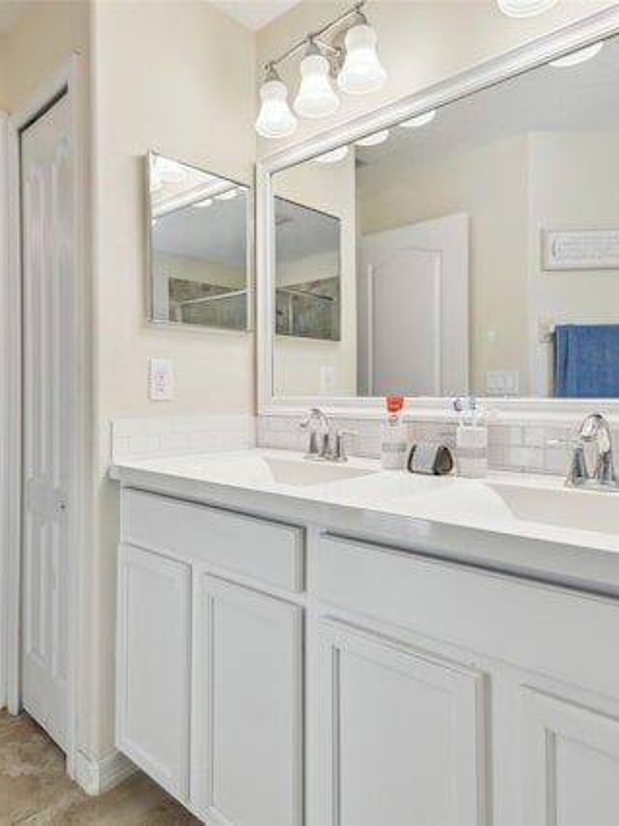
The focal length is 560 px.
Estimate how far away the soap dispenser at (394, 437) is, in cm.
142.4
